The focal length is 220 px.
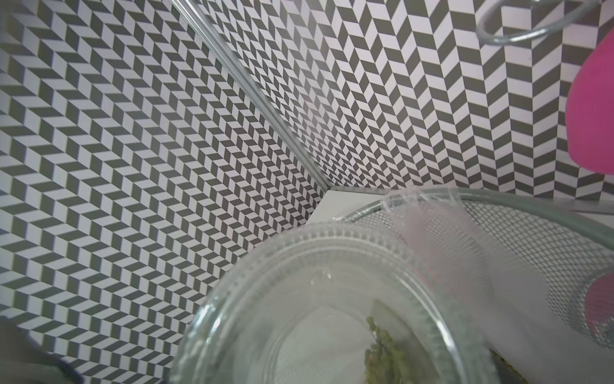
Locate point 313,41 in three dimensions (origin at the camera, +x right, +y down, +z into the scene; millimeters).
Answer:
(-2, -258, 383)

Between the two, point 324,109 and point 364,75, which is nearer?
point 364,75

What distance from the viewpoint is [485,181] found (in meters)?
0.370

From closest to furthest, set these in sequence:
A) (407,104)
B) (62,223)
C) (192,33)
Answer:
(407,104) → (62,223) → (192,33)

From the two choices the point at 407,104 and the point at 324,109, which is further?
the point at 324,109

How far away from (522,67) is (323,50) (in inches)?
11.04

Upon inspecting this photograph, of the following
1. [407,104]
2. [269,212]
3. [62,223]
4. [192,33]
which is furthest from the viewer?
[269,212]

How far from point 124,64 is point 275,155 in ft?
1.255

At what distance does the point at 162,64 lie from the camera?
0.479m

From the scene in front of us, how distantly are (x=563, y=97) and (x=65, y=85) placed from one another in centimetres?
75.4

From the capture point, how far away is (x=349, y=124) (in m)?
0.486

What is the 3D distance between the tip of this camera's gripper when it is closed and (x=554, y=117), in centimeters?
35.1

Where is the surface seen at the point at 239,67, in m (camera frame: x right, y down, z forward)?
(-0.194, -0.311, 0.554)

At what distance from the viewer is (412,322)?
6.9 centimetres

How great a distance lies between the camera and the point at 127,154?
1.500 feet

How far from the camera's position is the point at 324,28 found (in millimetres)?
353

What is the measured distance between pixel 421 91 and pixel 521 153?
162 mm

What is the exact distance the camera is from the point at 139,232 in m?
0.482

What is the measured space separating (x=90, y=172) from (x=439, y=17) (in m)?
0.635

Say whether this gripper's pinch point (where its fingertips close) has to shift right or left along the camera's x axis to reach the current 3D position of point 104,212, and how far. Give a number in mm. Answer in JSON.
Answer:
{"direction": "left", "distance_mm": 436}

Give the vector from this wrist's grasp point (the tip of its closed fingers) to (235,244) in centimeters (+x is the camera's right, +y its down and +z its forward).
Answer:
(-23.1, 8.2, 53.6)

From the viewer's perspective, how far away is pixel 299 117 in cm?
58.1

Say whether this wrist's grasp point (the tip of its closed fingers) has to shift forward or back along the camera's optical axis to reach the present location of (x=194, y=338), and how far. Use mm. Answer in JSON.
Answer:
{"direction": "back", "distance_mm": 42}

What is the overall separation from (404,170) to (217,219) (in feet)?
1.616

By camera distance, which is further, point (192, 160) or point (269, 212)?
point (269, 212)

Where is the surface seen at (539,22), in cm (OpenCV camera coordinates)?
(21.8, -15.8, 20.7)

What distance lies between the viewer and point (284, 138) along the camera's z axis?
671 mm
